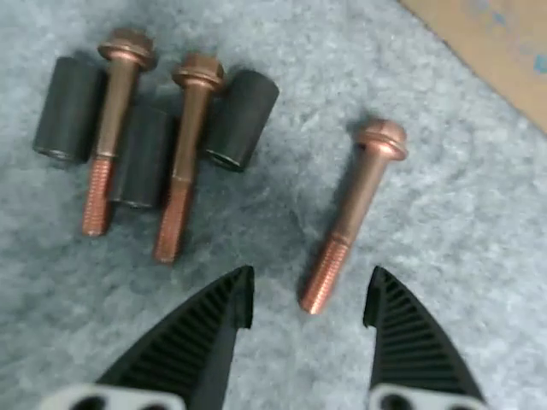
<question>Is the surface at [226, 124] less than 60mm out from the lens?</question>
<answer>no</answer>
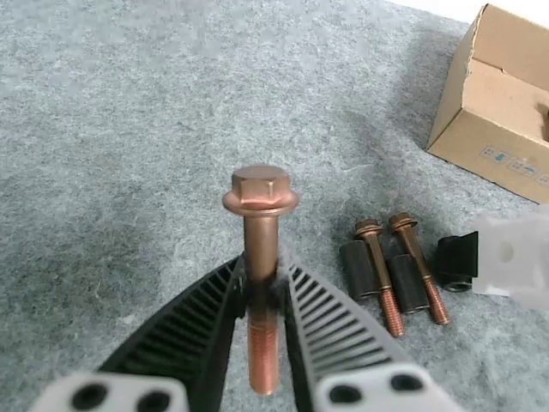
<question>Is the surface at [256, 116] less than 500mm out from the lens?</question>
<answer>yes</answer>
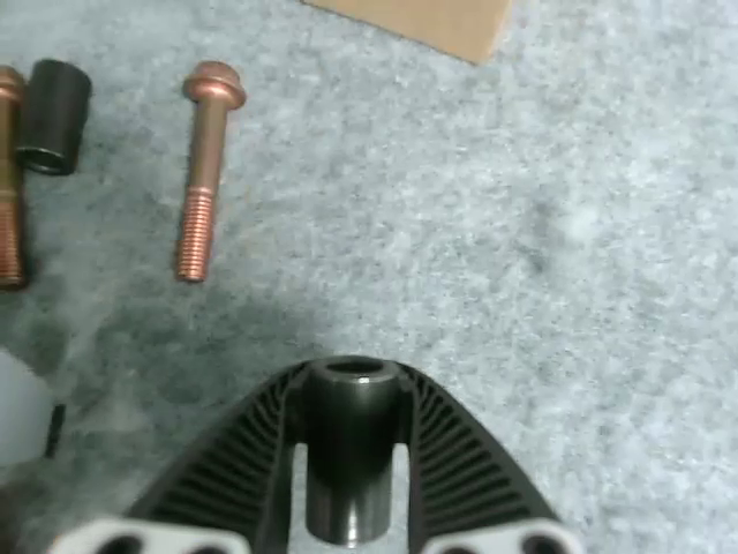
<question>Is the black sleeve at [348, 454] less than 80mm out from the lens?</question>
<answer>no</answer>
